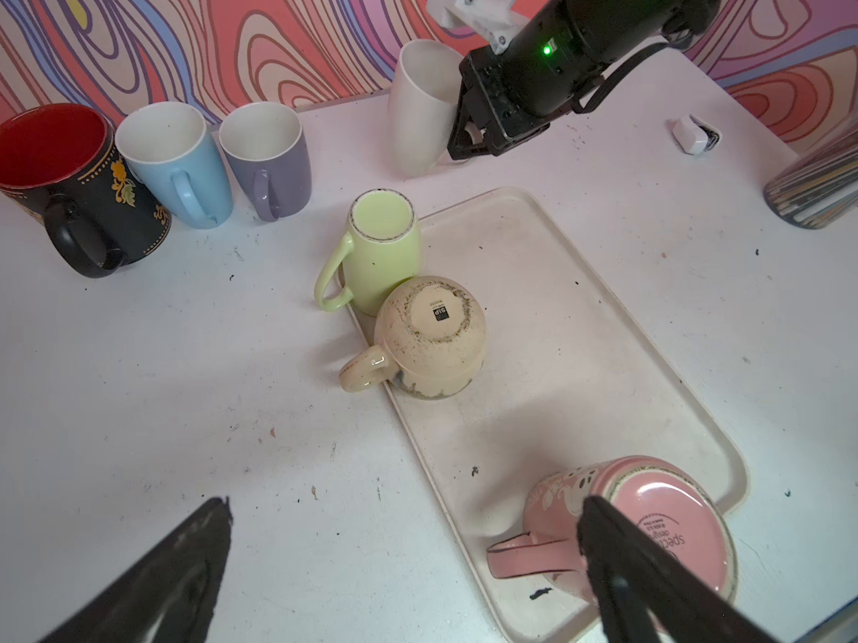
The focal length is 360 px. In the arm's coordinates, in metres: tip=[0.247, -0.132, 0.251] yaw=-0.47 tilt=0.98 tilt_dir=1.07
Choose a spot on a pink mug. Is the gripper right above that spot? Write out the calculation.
Pink mug: at (645, 487)
Spot straight below the gripper: (385, 531)
Gap right in the image: about 0.154 m
Gap up in the image: about 0.019 m
Image right, in the arm's axes = (cos(yaw), sin(yaw)) = (cos(-0.47), sin(-0.47)) = (0.892, -0.453)
Image up, in the arm's axes = (-sin(yaw), cos(yaw)) = (0.453, 0.892)
Move = gap right * image right + gap up * image up = 0.154 * (0.892, -0.453) + 0.019 * (0.453, 0.892) = (0.146, -0.053) m
Goal = tip + move = (0.247, -0.132) + (0.146, -0.053) = (0.393, -0.185) m
Distance to move = sqrt(0.146^2 + (-0.053)^2) = 0.155 m
Lined up (within 0.02 m)? 0.155 >= 0.02, so no
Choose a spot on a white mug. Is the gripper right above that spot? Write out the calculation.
White mug: at (420, 76)
Spot straight below the gripper: (385, 531)
Gap right in the image: about 0.025 m
Gap up in the image: about 0.358 m
Image right, in the arm's axes = (cos(yaw), sin(yaw)) = (cos(-0.47), sin(-0.47)) = (0.892, -0.453)
Image up, in the arm's axes = (-sin(yaw), cos(yaw)) = (0.453, 0.892)
Move = gap right * image right + gap up * image up = 0.025 * (0.892, -0.453) + 0.358 * (0.453, 0.892) = (0.184, 0.308) m
Goal = tip + move = (0.247, -0.132) + (0.184, 0.308) = (0.431, 0.176) m
Distance to move = sqrt(0.184^2 + 0.308^2) = 0.359 m
Lined up (within 0.02 m)? 0.359 >= 0.02, so no
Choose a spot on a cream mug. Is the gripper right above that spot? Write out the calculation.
Cream mug: at (427, 351)
Spot straight below the gripper: (385, 531)
Gap right in the image: about 0.028 m
Gap up in the image: about 0.112 m
Image right, in the arm's axes = (cos(yaw), sin(yaw)) = (cos(-0.47), sin(-0.47)) = (0.892, -0.453)
Image up, in the arm's axes = (-sin(yaw), cos(yaw)) = (0.453, 0.892)
Move = gap right * image right + gap up * image up = 0.028 * (0.892, -0.453) + 0.112 * (0.453, 0.892) = (0.076, 0.087) m
Goal = tip + move = (0.247, -0.132) + (0.076, 0.087) = (0.323, -0.045) m
Distance to move = sqrt(0.076^2 + 0.087^2) = 0.116 m
Lined up (within 0.02 m)? 0.116 >= 0.02, so no
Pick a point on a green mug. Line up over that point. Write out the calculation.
Green mug: at (377, 253)
Spot straight below the gripper: (385, 531)
Gap right in the image: about -0.012 m
Gap up in the image: about 0.191 m
Image right, in the arm's axes = (cos(yaw), sin(yaw)) = (cos(-0.47), sin(-0.47)) = (0.892, -0.453)
Image up, in the arm's axes = (-sin(yaw), cos(yaw)) = (0.453, 0.892)
Move = gap right * image right + gap up * image up = -0.012 * (0.892, -0.453) + 0.191 * (0.453, 0.892) = (0.076, 0.176) m
Goal = tip + move = (0.247, -0.132) + (0.076, 0.176) = (0.323, 0.044) m
Distance to move = sqrt(0.076^2 + 0.176^2) = 0.192 m
Lined up already (within 0.02 m)? 0.192 >= 0.02, so no
